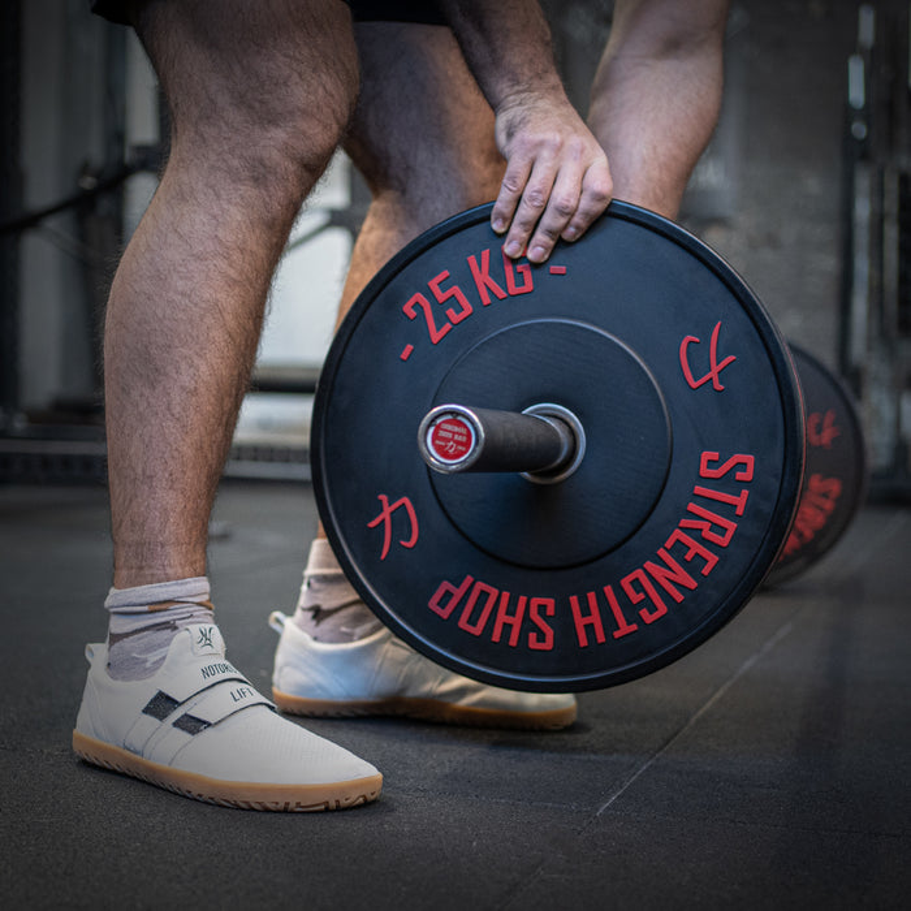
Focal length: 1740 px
Input: If you measured the white sneaker located at (211, 735) with a tape, what would you get along its longest side? I need it in m.
Output: I'd put the white sneaker located at (211, 735) at 0.27 metres.
Input: Depth estimate for the white sneaker located at (211, 735), please. I need it in m.
Output: Looks like 1.53 metres.
Input: How long is the gum rubber outsole located at (229, 788) in reality? I need it in m.
Output: Estimated 0.26 metres.
